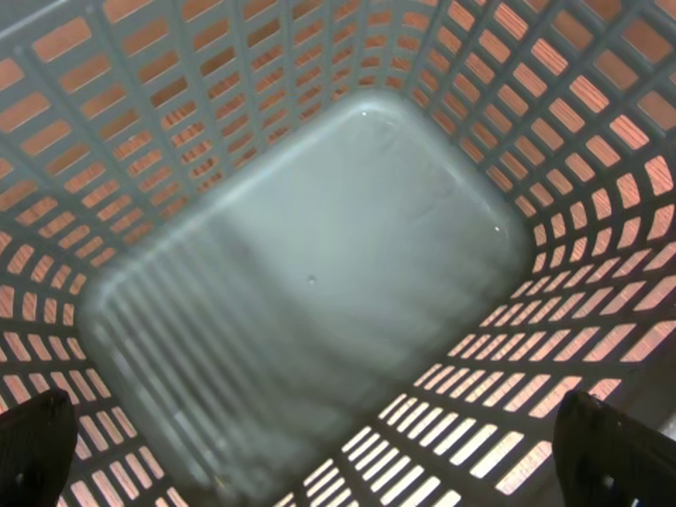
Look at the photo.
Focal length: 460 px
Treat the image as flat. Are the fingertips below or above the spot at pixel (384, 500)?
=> above
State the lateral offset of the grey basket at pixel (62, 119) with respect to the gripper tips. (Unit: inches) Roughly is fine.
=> 5 in to the left
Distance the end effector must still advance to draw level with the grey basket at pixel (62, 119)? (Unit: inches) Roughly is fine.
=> 7 in
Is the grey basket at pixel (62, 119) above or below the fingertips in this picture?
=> above
